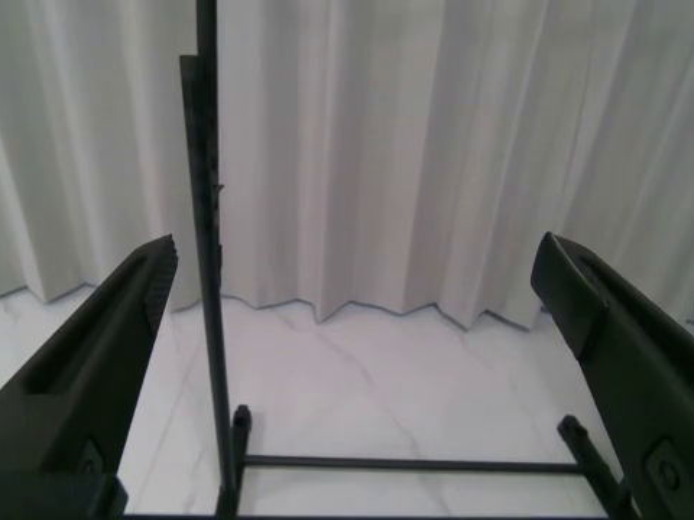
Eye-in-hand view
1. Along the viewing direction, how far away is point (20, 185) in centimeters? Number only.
111.8
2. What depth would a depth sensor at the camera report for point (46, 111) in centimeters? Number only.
109.2
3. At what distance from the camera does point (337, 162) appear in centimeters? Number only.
114.7
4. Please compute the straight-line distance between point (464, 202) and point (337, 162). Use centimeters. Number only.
34.8
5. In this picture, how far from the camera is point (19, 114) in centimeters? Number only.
106.7
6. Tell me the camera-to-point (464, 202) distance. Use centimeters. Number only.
122.6
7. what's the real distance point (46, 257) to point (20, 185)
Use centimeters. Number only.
20.7
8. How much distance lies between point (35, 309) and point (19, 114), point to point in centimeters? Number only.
51.7
